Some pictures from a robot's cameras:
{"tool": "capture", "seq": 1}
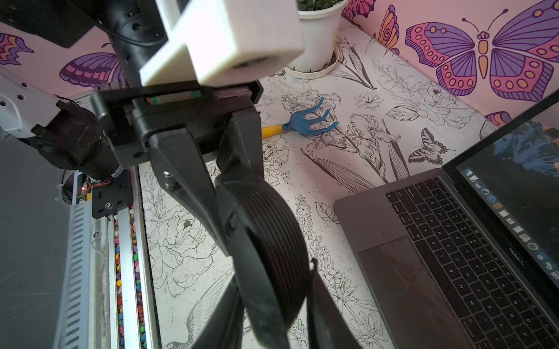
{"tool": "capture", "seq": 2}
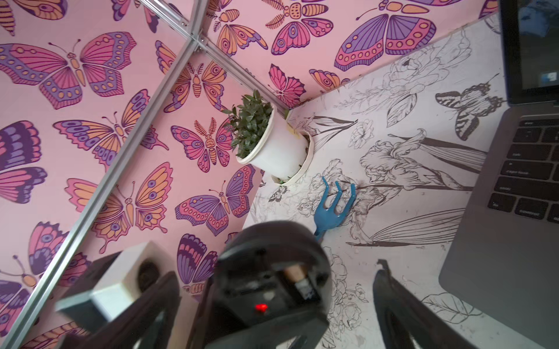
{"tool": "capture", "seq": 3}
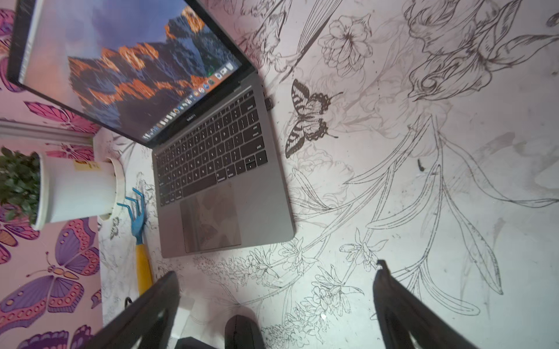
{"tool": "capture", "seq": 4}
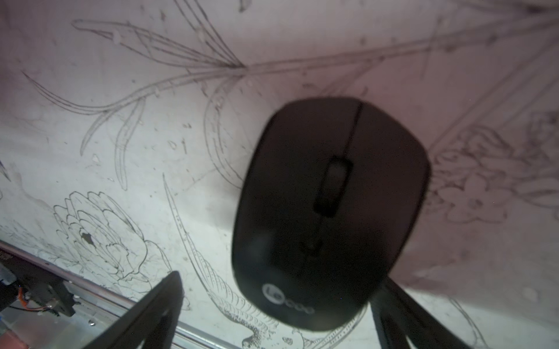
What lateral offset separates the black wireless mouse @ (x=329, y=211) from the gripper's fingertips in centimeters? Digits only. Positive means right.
+1.7
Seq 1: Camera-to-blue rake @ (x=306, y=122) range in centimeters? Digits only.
43.9
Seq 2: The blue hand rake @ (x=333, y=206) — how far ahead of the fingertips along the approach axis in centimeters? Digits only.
25.0
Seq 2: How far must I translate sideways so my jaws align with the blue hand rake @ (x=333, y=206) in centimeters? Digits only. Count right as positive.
+11.1
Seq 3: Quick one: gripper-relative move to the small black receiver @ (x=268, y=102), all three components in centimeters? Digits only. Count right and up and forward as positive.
[-1.1, +4.8, +21.1]
